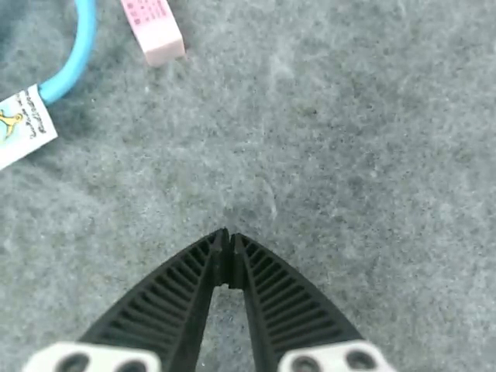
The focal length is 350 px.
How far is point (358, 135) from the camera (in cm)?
14.4
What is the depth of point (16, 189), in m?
0.13
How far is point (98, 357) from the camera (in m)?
0.07
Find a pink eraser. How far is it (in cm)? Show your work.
Location: (152, 30)
Edges: (134, 35), (173, 18)
Size in pixels = sqrt((173 - 134)**2 + (35 - 18)**2) = 43 px
Real size ~ 1.6 cm
Distance from the camera = focal length * real size / size in pixels = 350 * 1.6 / 43 = 13.0 cm
